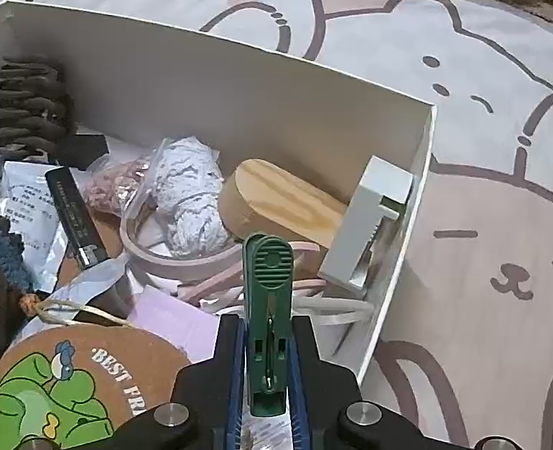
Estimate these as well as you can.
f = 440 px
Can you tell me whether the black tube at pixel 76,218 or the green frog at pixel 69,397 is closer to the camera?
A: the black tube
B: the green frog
B

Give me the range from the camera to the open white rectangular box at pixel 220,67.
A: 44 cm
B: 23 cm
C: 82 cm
B

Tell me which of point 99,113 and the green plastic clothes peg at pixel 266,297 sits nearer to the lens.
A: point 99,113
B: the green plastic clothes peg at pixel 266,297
B

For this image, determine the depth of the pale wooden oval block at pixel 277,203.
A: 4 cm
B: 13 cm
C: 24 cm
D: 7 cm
C

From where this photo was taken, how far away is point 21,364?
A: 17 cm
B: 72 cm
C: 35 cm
A

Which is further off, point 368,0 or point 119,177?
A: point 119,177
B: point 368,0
B

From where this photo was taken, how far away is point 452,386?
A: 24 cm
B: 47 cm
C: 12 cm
A

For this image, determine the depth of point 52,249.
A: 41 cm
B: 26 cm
B

